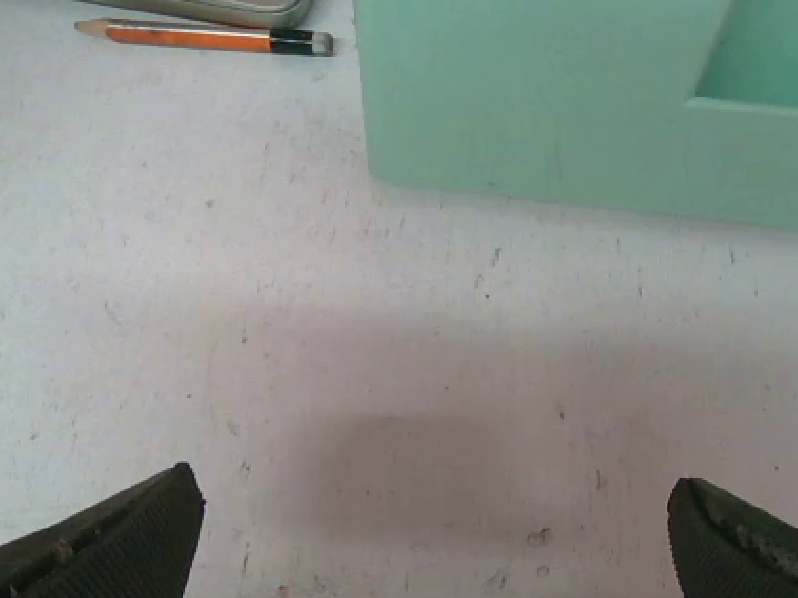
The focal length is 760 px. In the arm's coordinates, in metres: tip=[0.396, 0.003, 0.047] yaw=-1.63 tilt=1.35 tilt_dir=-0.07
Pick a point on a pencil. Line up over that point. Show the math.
Pencil: pixel (206, 35)
Spot straight below the gripper: (428, 544)
Offset right in the picture ≈ -0.076 m
Offset up in the picture ≈ 0.165 m
Picture right, in the arm's axes = (cos(yaw), sin(yaw)) = (cos(-1.63), sin(-1.63)) = (-0.059, -0.998)
Picture up, in the arm's axes = (-sin(yaw), cos(yaw)) = (0.998, -0.059)
Move = offset right × picture right + offset up × picture up = -0.076 × (-0.059, -0.998) + 0.165 × (0.998, -0.059) = (0.169, 0.066) m
Target = tip + move = (0.396, 0.003) + (0.169, 0.066) = (0.565, 0.069) m
Length of the move = √(0.169² + 0.066²) = 0.181 m
Lined up already (within 0.02 m)? 0.181 ≥ 0.02, so no
